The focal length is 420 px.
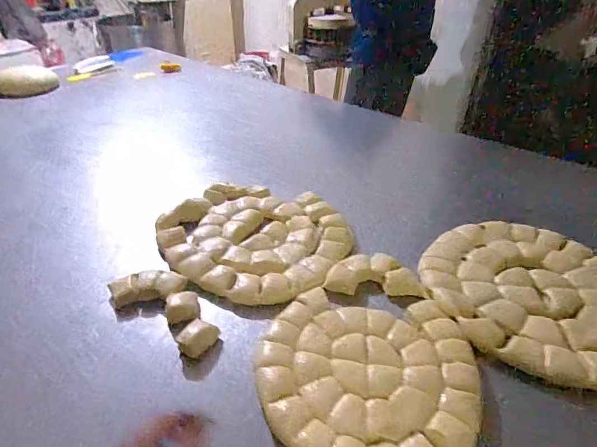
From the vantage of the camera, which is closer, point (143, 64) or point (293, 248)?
point (293, 248)

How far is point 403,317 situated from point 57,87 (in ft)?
4.330

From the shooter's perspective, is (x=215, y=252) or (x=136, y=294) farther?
(x=215, y=252)

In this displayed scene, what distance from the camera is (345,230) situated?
0.728m

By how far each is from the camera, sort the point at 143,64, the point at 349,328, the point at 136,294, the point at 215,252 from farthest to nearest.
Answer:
the point at 143,64
the point at 215,252
the point at 136,294
the point at 349,328

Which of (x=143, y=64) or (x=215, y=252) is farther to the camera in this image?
(x=143, y=64)

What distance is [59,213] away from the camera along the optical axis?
116.5 cm

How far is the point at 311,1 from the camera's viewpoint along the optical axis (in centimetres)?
230.6

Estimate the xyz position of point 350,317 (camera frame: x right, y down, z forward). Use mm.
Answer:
(68, 124, 555)

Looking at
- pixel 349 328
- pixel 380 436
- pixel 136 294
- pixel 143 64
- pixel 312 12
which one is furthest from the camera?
pixel 312 12

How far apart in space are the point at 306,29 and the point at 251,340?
220.4 cm

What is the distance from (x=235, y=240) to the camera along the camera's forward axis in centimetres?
70.3

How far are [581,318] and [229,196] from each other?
23.24 inches

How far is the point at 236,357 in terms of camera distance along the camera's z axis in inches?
21.05

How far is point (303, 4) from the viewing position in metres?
2.308

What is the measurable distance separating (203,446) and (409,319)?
12.10 inches

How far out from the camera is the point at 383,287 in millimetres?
625

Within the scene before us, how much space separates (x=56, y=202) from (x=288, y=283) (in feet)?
2.861

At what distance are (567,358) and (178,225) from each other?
61.3cm

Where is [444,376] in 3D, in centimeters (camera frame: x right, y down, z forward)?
(16.7, 17.5, 48.8)

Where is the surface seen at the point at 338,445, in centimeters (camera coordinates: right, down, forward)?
(4.0, 22.2, 42.3)

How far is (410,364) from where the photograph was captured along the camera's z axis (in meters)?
0.502

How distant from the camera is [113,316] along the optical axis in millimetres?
588
